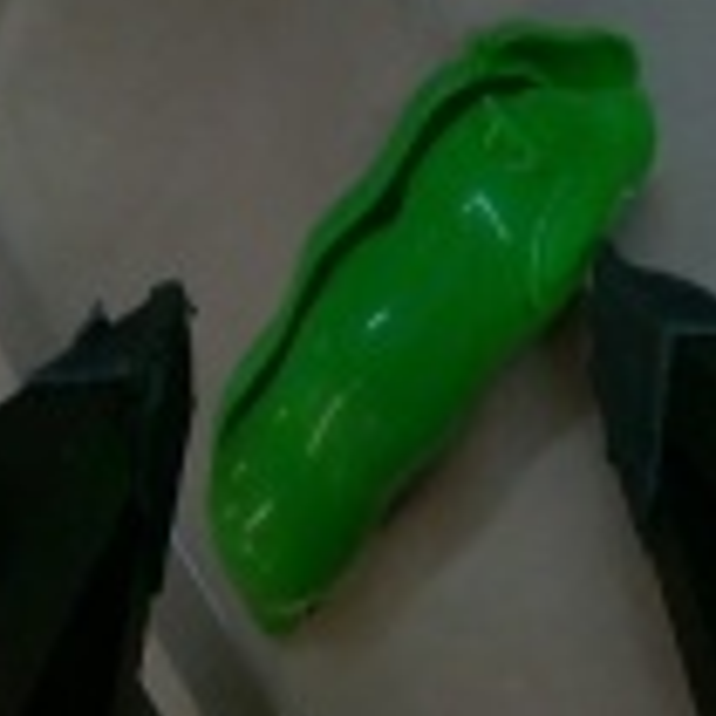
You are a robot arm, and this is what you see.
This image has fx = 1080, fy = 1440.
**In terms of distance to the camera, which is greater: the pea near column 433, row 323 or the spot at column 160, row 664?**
The spot at column 160, row 664.

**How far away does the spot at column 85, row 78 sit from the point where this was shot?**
~19.9 cm.

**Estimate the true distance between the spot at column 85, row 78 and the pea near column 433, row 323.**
~8.9 cm.

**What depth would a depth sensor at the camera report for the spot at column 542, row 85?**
~14.7 cm.

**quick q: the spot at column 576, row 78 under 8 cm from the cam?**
No.

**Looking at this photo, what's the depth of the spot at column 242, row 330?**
~18.5 cm.

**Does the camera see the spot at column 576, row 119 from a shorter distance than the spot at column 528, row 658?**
Yes.

